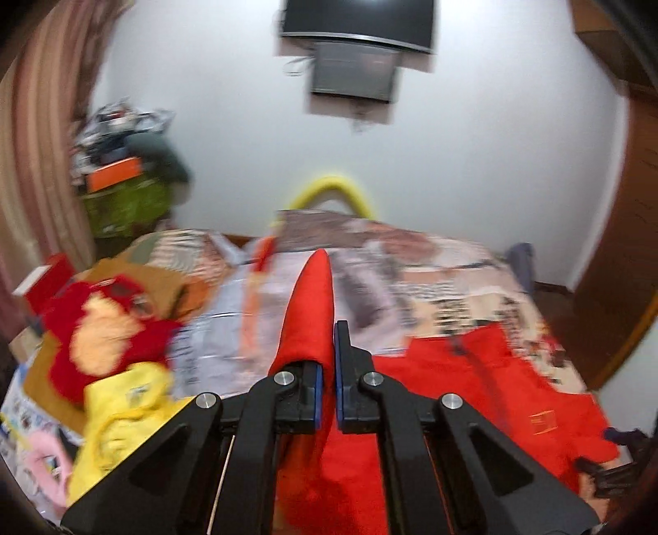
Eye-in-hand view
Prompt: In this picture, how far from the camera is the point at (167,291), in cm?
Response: 53.2

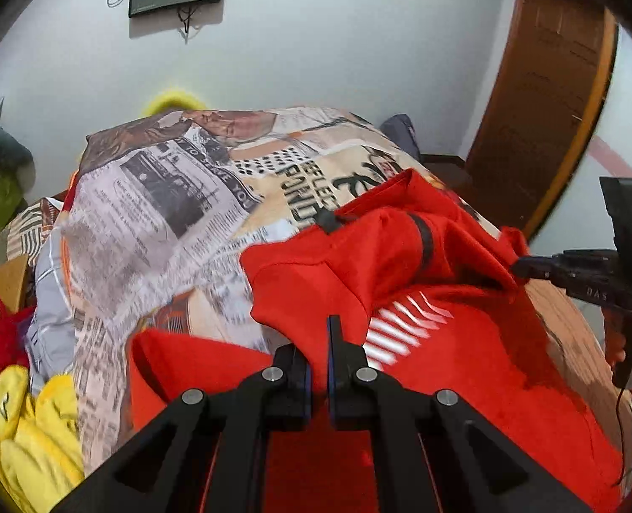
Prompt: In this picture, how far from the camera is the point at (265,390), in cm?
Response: 7.1

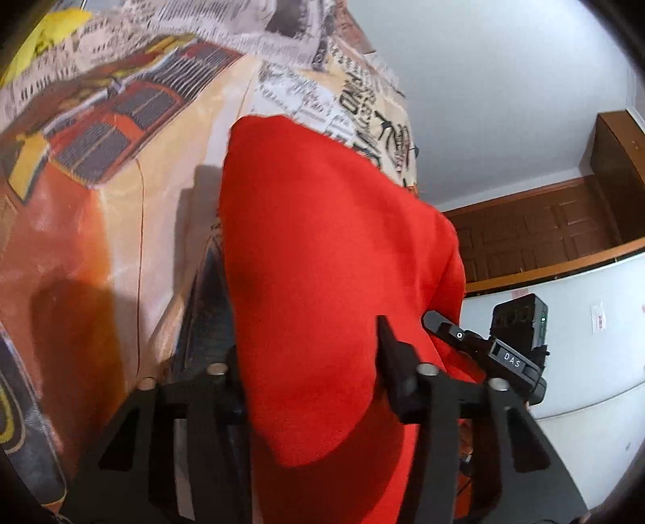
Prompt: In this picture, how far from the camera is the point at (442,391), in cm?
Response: 6.2

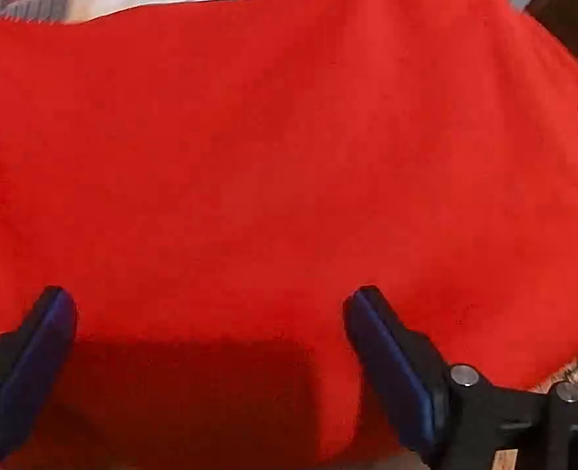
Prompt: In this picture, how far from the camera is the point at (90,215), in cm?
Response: 12.6

